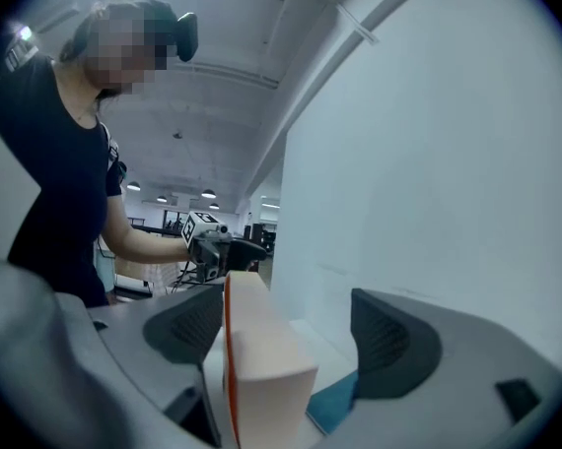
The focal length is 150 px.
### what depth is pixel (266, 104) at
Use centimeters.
Depth: 242.2 centimeters.

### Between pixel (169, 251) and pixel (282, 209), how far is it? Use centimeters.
The distance is about 91.5 centimeters.

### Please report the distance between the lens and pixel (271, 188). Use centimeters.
About 489.0 centimeters.

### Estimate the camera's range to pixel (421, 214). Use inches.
Close to 10.7 inches.

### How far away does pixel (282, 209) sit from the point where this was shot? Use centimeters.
Roughly 116.5 centimeters from the viewpoint.

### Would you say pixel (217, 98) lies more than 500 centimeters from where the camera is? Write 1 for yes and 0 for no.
0

